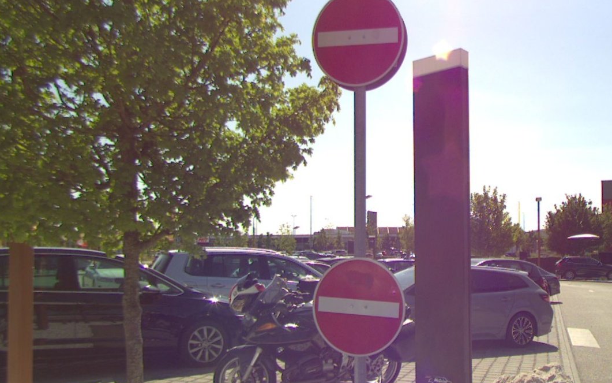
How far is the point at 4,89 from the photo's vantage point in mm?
3838

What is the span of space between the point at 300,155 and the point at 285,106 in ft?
1.09

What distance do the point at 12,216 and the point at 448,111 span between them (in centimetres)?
317

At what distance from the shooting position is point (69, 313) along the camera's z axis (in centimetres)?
736

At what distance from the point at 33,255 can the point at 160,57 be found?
10.7ft

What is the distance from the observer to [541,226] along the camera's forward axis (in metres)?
41.4

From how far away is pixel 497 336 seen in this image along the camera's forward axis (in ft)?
31.0

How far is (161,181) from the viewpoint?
350 cm

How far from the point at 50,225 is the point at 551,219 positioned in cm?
4771

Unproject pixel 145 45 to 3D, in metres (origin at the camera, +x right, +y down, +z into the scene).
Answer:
(-0.69, -0.61, 2.73)

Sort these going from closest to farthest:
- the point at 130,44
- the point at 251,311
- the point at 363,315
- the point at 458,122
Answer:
the point at 130,44 → the point at 458,122 → the point at 251,311 → the point at 363,315

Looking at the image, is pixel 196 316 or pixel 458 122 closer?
pixel 458 122

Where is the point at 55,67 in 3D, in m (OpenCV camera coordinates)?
(-1.33, -0.64, 3.41)

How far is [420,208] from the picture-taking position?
491cm

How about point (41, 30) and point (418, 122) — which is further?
point (418, 122)

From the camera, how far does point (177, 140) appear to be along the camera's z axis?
11.2 ft

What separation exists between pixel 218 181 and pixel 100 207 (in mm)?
672

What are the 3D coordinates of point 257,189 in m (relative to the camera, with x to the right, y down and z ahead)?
(-0.34, -0.01, 4.38)

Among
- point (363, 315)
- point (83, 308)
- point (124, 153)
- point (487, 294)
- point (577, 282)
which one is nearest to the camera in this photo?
point (124, 153)

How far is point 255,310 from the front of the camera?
5409mm

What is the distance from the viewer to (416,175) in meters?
4.97

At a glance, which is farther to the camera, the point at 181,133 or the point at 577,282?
the point at 577,282

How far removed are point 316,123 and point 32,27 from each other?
177cm
